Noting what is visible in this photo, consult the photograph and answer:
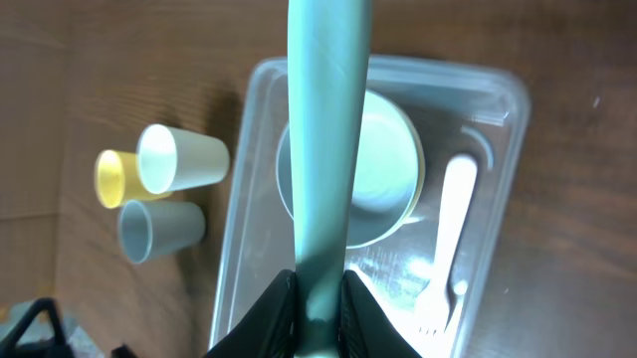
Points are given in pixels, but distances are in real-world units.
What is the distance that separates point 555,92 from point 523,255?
115mm

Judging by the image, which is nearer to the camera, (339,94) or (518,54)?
(339,94)

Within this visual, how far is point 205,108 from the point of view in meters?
0.431

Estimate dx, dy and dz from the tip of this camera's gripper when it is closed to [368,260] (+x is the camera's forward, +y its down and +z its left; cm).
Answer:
(20.4, 4.1, -4.9)

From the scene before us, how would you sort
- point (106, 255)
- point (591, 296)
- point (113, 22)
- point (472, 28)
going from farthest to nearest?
point (106, 255) > point (113, 22) > point (472, 28) > point (591, 296)

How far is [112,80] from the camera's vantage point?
58.0cm

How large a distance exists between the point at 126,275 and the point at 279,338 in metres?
0.611

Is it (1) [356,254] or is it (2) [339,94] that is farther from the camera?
(1) [356,254]

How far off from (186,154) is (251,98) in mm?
134

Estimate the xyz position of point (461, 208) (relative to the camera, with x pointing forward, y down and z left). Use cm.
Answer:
(25.1, 2.4, -11.3)

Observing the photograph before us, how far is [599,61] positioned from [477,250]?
0.148m

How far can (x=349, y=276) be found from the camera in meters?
0.088

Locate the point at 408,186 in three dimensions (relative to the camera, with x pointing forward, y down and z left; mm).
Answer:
(251, 7, -72)

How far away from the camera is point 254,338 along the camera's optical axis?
0.200ft

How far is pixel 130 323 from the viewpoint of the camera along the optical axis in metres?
0.567

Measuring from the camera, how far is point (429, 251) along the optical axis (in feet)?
0.878

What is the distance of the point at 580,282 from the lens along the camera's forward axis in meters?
0.212

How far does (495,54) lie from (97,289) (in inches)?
30.47

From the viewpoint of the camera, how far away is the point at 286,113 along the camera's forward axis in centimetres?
26.2

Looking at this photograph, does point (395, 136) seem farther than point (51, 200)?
No

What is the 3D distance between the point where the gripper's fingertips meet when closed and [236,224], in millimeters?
180

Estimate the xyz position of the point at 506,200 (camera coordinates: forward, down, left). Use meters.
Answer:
(0.235, 0.017, -0.140)

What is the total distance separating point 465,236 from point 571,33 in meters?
0.156

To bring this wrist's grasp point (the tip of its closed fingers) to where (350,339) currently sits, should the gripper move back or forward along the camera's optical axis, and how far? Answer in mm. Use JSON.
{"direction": "back", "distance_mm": 26}

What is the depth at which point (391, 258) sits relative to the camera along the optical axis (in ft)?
0.941

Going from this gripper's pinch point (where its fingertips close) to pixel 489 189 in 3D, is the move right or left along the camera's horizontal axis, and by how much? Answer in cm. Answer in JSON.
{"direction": "right", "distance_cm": 13.0}

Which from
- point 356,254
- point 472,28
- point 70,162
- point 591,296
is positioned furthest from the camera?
point 70,162
